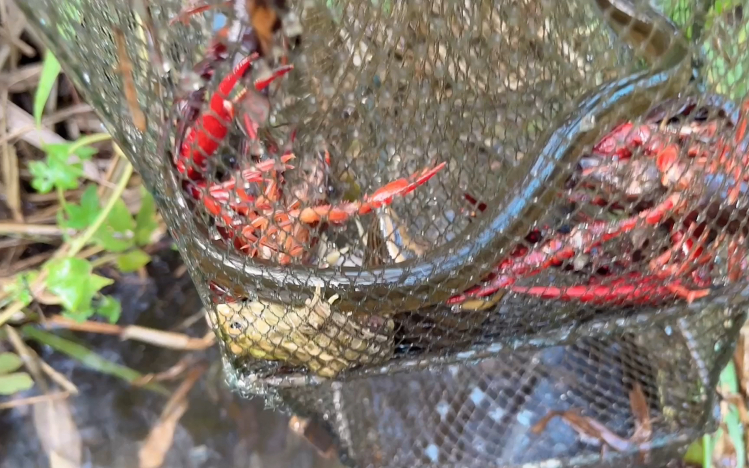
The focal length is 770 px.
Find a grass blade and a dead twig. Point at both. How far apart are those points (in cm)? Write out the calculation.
Grass blade: at (88, 358), depth ~ 40.9 cm
Dead twig: at (136, 333), depth ~ 41.6 cm
Gap across the image ~ 2.6 cm
Depth gap = 41.6 - 40.9 = 0.7 cm
Straight-line distance = sqrt(gap across the image**2 + depth gap**2) = sqrt(2.6**2 + 0.7**2) = 2.7 cm
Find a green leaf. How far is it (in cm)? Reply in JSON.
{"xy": [45, 85], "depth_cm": 34.7}
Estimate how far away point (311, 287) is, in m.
0.263
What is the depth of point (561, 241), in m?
0.273
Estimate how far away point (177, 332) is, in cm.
41.9
